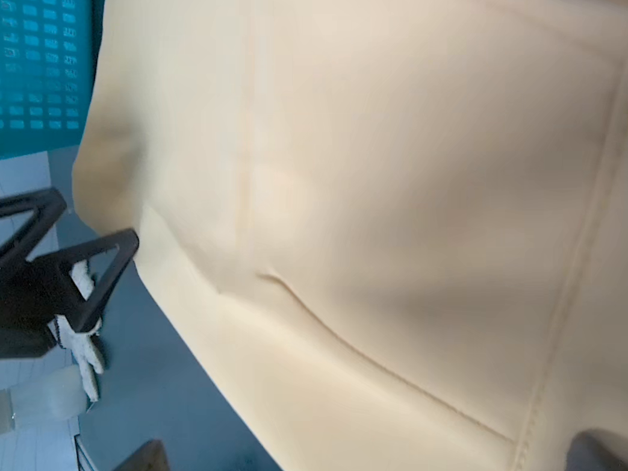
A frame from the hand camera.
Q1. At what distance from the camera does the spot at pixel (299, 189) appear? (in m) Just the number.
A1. 0.143

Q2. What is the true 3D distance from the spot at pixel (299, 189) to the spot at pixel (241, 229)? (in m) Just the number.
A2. 0.047

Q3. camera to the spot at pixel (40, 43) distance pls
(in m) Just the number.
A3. 0.359

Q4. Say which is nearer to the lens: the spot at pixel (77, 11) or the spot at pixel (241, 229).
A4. spot at pixel (241, 229)

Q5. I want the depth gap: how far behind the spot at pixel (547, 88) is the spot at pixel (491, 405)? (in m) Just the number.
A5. 0.024

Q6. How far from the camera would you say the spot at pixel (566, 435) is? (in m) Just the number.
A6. 0.089

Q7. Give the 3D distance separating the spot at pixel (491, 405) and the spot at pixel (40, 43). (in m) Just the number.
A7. 0.413

